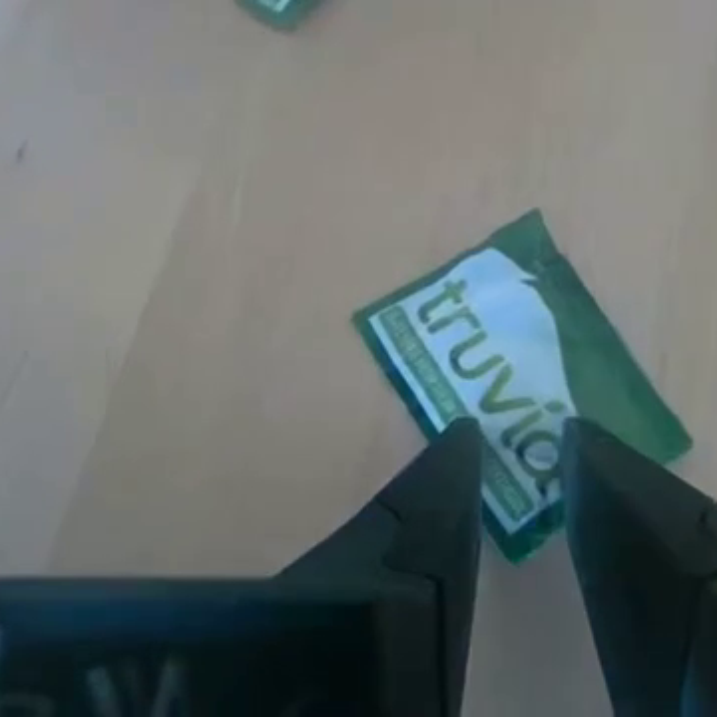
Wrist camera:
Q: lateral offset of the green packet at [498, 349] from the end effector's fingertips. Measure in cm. Left 0.3 centimeters.
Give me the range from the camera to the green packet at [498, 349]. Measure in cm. 11.4 centimeters.
